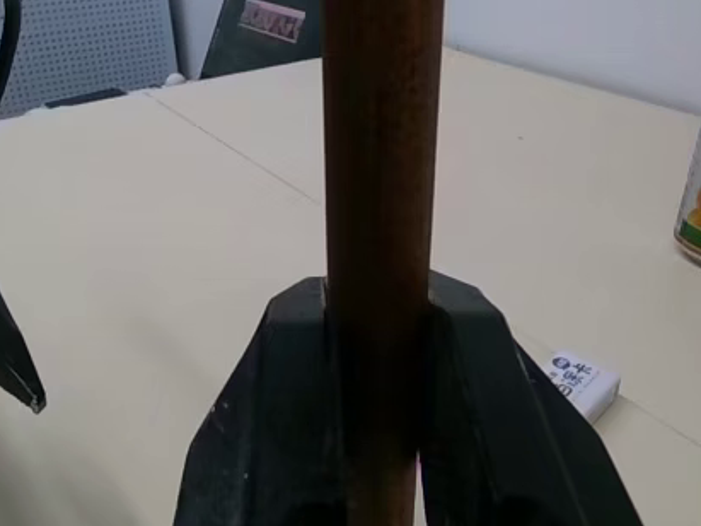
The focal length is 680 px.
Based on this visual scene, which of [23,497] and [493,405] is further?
[23,497]

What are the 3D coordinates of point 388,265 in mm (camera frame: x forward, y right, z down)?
(76, 4, 0)

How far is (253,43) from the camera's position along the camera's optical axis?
1.174 metres

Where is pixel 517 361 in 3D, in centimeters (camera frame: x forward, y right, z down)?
(7.3, 1.8, 1.0)

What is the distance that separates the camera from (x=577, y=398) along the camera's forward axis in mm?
288

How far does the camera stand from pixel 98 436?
285 mm

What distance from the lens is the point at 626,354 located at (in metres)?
0.340

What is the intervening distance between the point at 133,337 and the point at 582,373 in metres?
0.216

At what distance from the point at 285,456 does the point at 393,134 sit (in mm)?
34

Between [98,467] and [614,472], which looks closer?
[614,472]

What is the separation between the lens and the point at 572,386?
29.4 centimetres

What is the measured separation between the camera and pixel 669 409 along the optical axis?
0.304m

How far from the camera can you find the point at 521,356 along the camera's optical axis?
75 mm

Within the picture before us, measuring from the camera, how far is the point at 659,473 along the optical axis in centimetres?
27.2

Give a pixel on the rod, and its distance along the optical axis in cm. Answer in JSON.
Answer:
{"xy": [384, 82], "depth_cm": 6.9}

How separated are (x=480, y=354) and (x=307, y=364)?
18 millimetres

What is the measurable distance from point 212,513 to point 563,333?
1.045 feet
